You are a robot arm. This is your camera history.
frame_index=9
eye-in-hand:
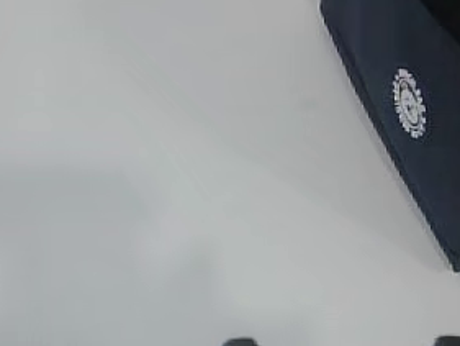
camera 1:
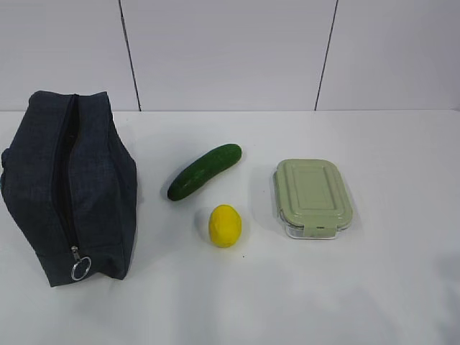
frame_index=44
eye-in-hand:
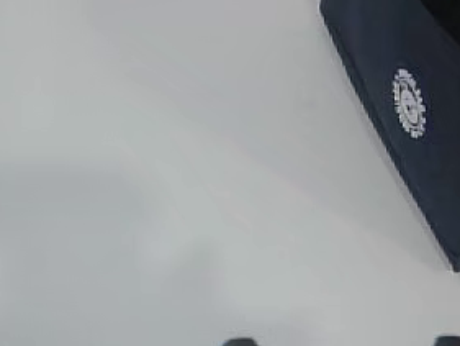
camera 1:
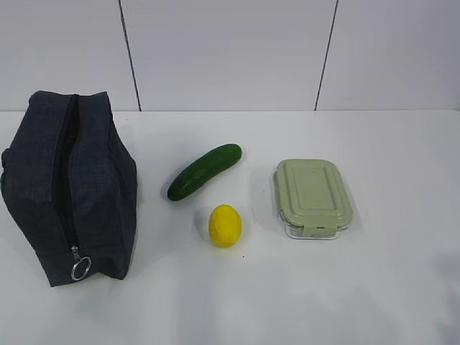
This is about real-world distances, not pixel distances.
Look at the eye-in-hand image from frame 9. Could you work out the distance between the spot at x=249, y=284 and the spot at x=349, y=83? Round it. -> Around 6 inches.
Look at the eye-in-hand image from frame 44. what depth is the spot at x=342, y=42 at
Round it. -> Around 17 inches.
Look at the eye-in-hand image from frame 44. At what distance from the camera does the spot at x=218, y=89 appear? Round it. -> Around 17 inches.
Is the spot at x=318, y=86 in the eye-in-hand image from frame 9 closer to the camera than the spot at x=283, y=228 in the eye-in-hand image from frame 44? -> Nope.
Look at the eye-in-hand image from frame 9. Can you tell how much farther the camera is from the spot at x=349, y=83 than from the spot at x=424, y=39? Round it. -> Around 5 inches.
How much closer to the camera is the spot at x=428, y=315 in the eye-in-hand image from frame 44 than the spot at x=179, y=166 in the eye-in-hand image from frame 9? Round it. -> 2 inches.
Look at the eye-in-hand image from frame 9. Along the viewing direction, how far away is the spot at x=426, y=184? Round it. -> Around 14 inches.
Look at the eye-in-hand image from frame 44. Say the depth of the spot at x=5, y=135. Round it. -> Around 17 inches.
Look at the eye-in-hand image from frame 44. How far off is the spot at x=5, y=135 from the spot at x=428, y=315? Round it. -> Around 9 inches.
